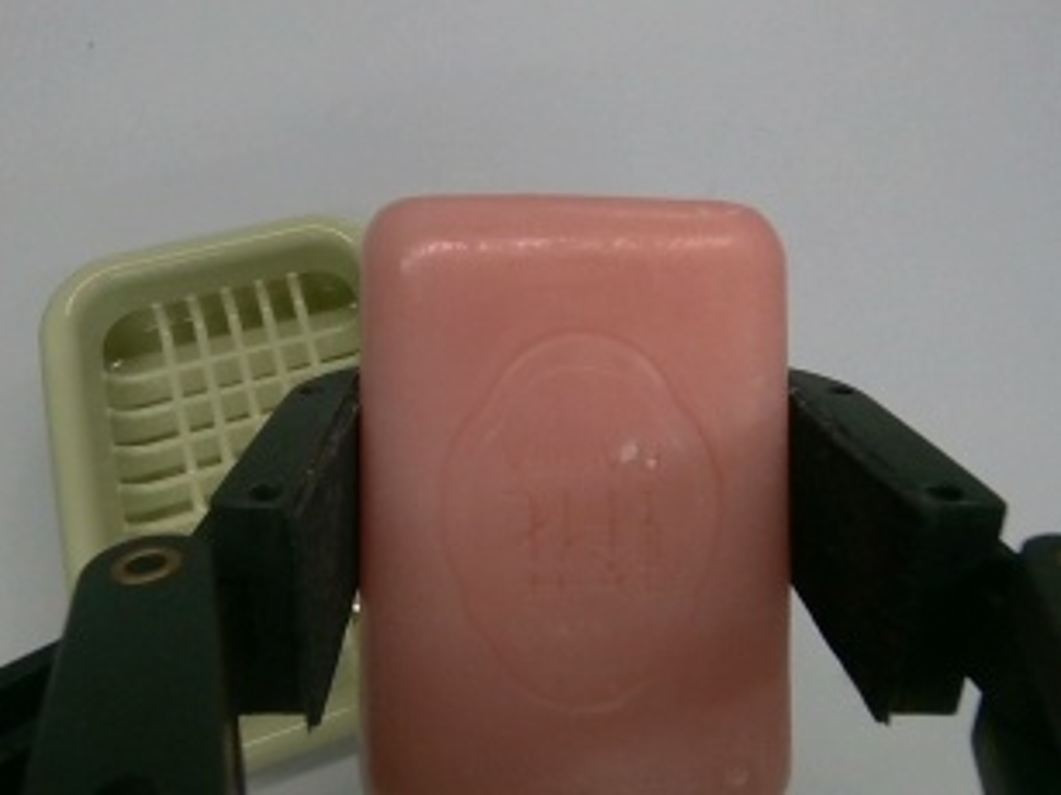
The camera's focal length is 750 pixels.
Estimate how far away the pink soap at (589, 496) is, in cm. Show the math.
Real span ≈ 4.8 cm
Edge pixels: (364, 496), (786, 496)
Apparent span = 786 − 364 = 422 px
Depth = focal length × real span ÷ apparent span = 750 × 4.8 ÷ 422 = 8.5 cm
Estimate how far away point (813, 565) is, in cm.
8.5
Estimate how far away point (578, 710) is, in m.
0.08
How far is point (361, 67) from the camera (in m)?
0.25
